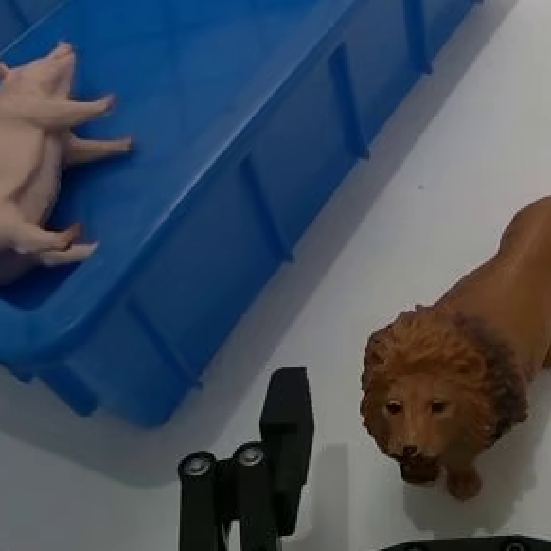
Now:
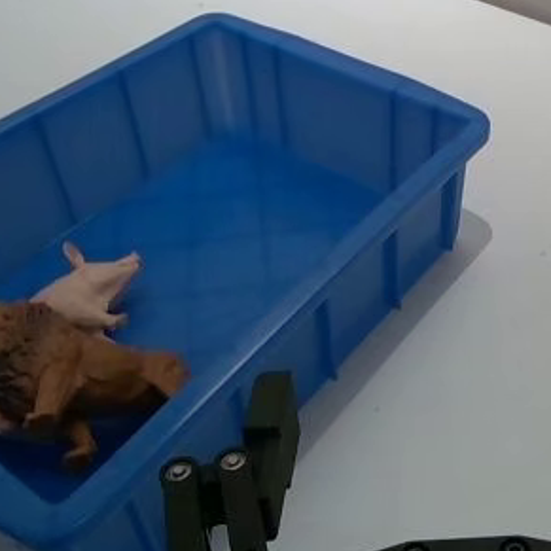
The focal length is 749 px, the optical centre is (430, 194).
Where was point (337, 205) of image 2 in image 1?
out of view
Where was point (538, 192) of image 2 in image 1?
out of view
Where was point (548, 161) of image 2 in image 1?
out of view
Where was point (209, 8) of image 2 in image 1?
out of view
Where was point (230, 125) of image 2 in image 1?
out of view
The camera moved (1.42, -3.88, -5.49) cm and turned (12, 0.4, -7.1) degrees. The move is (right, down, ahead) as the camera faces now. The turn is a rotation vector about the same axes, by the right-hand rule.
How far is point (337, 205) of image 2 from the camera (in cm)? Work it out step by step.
In image 1: out of view, so can't triangulate
Depth ≈ 39.8 cm
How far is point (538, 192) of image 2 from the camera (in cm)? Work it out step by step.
In image 1: out of view, so can't triangulate
Depth ≈ 41.2 cm
